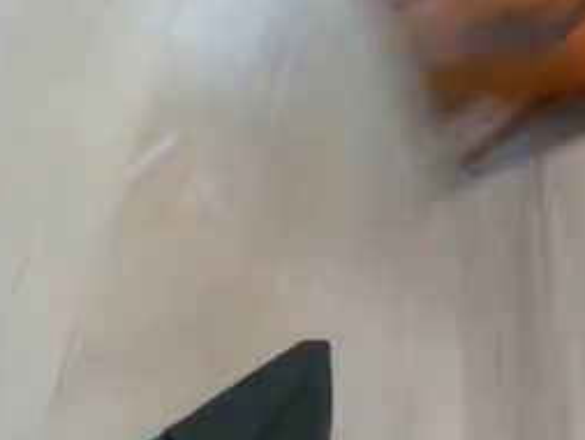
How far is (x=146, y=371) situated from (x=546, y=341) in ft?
0.371

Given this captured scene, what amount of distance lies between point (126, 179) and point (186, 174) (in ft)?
0.045

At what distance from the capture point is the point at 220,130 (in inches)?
7.20

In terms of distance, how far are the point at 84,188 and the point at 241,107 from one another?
4.7 cm

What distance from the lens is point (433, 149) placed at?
21.9 cm

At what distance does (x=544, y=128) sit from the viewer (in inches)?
6.07

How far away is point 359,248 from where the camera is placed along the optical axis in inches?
7.31

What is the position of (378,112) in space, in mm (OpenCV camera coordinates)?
(25, -31, 214)

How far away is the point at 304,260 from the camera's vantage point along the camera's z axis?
0.575ft

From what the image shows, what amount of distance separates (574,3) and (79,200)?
0.348 feet

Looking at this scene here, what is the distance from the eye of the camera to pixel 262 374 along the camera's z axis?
0.092 meters

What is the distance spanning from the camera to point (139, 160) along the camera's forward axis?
168mm

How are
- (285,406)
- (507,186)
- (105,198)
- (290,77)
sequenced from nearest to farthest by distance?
(285,406), (105,198), (290,77), (507,186)

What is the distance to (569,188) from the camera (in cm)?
24.4

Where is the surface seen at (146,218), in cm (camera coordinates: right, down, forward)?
(-2.9, 0.0, 16.2)

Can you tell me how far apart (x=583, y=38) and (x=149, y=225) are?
0.314ft

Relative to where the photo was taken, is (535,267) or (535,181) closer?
(535,267)

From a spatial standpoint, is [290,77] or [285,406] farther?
[290,77]

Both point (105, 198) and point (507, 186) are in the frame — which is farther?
point (507, 186)

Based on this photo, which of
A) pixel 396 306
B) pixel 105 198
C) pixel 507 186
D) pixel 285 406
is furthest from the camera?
pixel 507 186

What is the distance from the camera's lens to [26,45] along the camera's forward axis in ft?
0.553

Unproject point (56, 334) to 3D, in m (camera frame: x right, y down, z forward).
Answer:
(-0.041, 0.020, 0.141)

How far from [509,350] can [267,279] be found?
0.234ft
